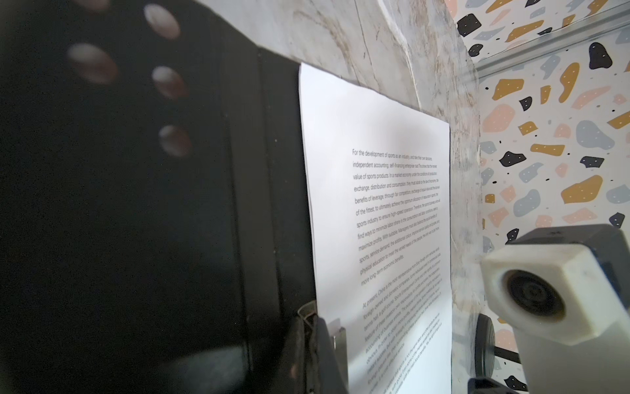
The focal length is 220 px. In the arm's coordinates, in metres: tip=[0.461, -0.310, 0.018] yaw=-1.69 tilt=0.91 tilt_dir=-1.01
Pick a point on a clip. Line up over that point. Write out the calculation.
Clip: at (307, 312)
Spot straight below the gripper: (301, 331)
Error right in the picture ≈ 0.003 m
Error up in the picture ≈ 0.006 m
Picture right, in the arm's axes = (cos(yaw), sin(yaw)) = (cos(-1.69), sin(-1.69)) = (-0.119, -0.993)
Picture up, in the arm's axes = (-sin(yaw), cos(yaw)) = (0.993, -0.119)
Move = error right · picture right + error up · picture up = 0.003 · (-0.119, -0.993) + 0.006 · (0.993, -0.119) = (0.006, -0.004) m
Goal = tip + move = (0.461, -0.310) + (0.006, -0.004) = (0.467, -0.314) m
Distance to move = √(0.006² + (-0.004)²) = 0.007 m
Already lined up (within 0.02 m)? 0.007 < 0.02, so yes
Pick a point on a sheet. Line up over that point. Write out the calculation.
Sheet: at (375, 136)
Spot straight below the gripper: (301, 331)
Error right in the picture ≈ 0.063 m
Error up in the picture ≈ 0.096 m
Picture right, in the arm's axes = (cos(yaw), sin(yaw)) = (cos(-1.69), sin(-1.69)) = (-0.119, -0.993)
Picture up, in the arm's axes = (-sin(yaw), cos(yaw)) = (0.993, -0.119)
Move = error right · picture right + error up · picture up = 0.063 · (-0.119, -0.993) + 0.096 · (0.993, -0.119) = (0.088, -0.074) m
Goal = tip + move = (0.461, -0.310) + (0.088, -0.074) = (0.549, -0.384) m
Distance to move = √(0.088² + (-0.074)²) = 0.115 m
Already lined up (within 0.02 m)? 0.115 ≥ 0.02, so no
